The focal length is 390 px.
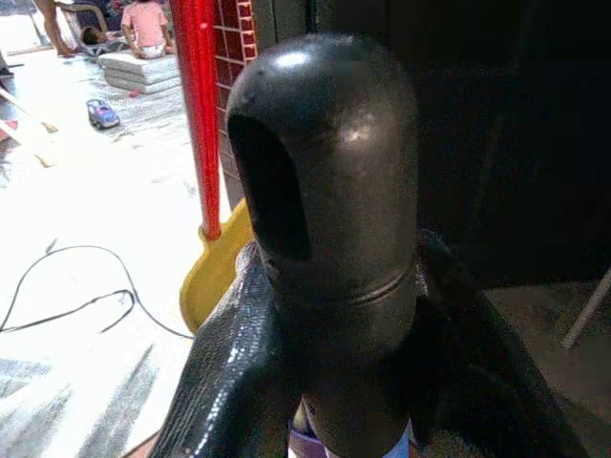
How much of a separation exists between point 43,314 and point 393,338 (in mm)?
1349

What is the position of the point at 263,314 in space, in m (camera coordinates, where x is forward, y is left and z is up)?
(0.063, 0.007, -0.015)

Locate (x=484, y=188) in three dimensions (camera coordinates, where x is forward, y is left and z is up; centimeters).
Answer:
(89.9, -41.7, 7.9)

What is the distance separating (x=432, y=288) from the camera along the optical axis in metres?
0.065

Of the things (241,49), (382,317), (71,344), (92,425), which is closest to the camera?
(382,317)

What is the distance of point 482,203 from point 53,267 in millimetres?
1332

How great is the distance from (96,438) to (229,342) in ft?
3.319

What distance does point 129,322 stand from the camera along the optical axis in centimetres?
108.8

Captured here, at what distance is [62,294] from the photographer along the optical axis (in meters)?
1.196

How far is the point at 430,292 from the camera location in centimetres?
6.4

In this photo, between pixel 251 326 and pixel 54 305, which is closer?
pixel 251 326

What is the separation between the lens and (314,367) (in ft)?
0.211

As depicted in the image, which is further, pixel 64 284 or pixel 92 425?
pixel 64 284

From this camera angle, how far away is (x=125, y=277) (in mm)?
1232

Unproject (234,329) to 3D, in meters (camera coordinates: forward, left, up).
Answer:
(0.061, 0.011, -0.017)

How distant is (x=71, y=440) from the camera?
84.7cm

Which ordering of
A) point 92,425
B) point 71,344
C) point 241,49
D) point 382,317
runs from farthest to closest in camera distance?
point 71,344 > point 92,425 > point 241,49 > point 382,317

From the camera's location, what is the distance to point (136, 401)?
0.906 metres

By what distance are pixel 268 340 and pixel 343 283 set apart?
15 mm

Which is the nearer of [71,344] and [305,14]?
[305,14]

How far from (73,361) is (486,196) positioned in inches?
43.86

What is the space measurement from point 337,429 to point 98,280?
1340mm

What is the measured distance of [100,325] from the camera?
108.7 cm
